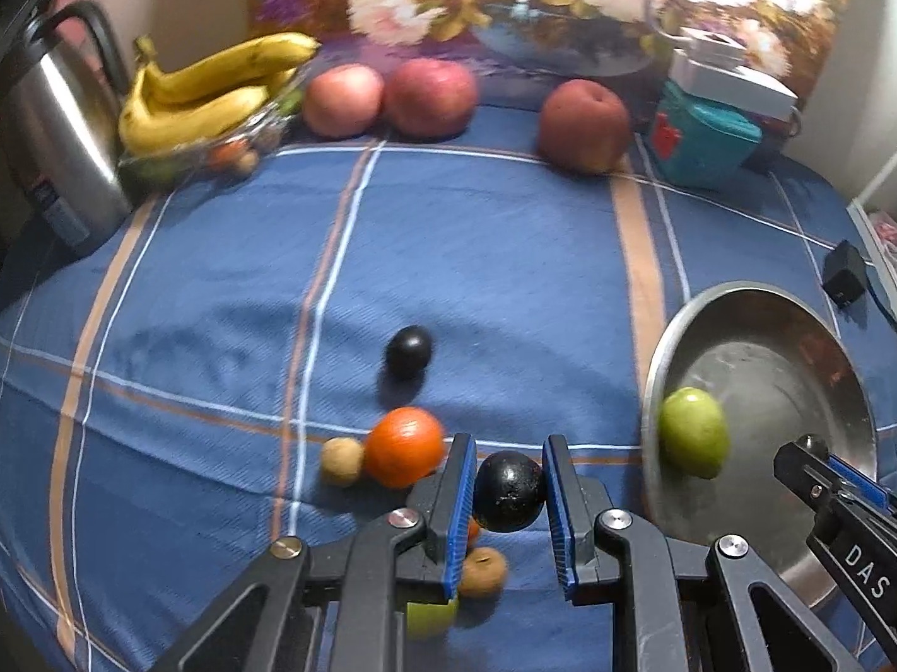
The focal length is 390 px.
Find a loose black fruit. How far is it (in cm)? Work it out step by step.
Position in the image: (409, 352)
Edges: (408, 326), (408, 382)
Span in pixels = 382 - 326 = 56 px
True span ≈ 2.9 cm
Distance from the camera = focal length * true span / span in pixels = 390 * 2.9 / 56 = 20.2 cm
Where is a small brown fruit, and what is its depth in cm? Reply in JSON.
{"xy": [342, 459], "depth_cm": 16.0}
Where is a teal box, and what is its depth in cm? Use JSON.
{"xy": [702, 142], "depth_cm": 25.6}
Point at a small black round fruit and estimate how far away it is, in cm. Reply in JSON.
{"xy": [508, 497], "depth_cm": 10.0}
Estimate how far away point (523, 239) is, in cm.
24.6
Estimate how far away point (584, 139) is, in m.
0.250
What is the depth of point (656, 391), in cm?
18.3
